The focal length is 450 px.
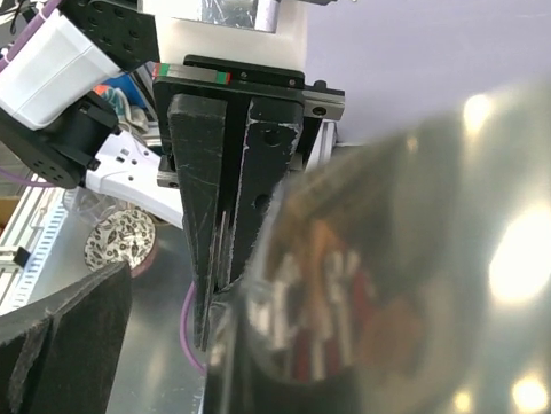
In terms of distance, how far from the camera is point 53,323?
0.09 metres

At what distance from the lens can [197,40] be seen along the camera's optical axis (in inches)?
6.79

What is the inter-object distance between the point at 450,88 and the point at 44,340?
69.7 centimetres

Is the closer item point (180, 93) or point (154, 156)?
point (180, 93)

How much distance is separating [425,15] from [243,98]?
0.51 m

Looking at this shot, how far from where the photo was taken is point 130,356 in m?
0.61

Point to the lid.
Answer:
[437,242]

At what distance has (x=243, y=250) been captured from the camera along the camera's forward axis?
0.20 metres

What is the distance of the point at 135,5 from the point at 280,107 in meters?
0.13

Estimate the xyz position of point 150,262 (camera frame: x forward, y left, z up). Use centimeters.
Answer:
(68.2, 19.3, -8.5)

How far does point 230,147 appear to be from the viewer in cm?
18.7

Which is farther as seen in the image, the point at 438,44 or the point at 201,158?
the point at 438,44

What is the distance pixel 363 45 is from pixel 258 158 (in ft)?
1.71

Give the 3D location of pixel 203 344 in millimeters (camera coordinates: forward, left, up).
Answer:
(219, 36, -68)

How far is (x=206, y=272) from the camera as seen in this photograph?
0.20 metres

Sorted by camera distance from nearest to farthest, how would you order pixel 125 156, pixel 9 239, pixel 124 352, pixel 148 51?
pixel 148 51 → pixel 125 156 → pixel 124 352 → pixel 9 239

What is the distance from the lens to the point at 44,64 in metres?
0.33

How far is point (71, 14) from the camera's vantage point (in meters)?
0.27
